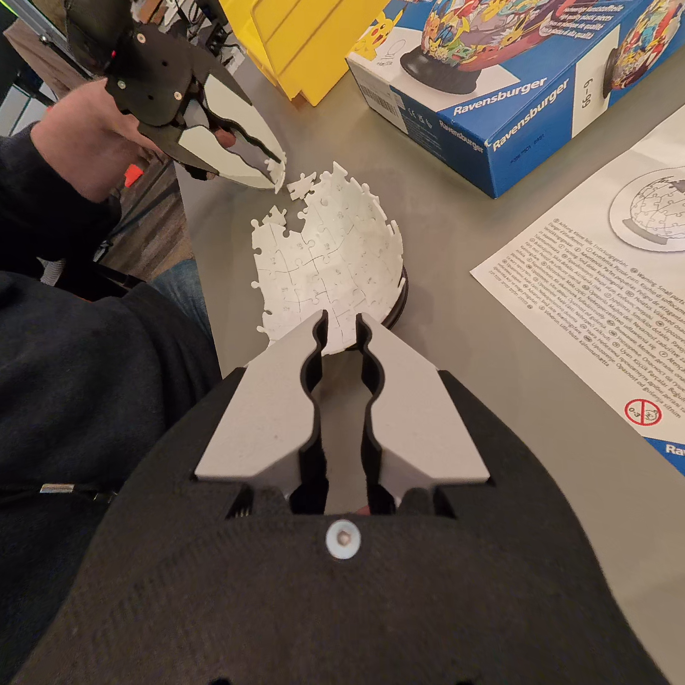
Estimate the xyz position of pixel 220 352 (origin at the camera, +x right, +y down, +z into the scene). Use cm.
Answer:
(-13.0, 1.1, 30.7)

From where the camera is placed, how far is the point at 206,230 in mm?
402

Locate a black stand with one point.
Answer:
[402,297]

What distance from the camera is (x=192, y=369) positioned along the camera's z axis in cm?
31.6

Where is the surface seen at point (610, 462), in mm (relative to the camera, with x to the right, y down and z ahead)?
(123, 55, 132)

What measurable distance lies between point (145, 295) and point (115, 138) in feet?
0.586

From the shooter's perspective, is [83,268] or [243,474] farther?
[83,268]

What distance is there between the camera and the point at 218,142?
0.280 m

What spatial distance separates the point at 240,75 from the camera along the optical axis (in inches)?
19.75

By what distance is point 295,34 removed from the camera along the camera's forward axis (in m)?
0.282

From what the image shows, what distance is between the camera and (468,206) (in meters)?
0.205

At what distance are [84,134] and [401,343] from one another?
42.5 centimetres

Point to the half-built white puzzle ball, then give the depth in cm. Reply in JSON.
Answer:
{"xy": [326, 259], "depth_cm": 21.9}

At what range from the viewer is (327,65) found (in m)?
0.315

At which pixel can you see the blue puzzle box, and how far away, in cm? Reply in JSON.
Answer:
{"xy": [519, 103], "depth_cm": 15.3}

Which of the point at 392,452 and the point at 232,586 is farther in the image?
the point at 392,452

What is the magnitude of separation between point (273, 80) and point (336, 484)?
0.433 m

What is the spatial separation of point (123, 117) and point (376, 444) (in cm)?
40.4

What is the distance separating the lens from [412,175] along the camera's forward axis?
240 millimetres

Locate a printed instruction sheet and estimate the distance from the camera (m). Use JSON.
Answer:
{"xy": [593, 297], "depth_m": 0.153}

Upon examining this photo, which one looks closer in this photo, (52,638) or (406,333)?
(52,638)
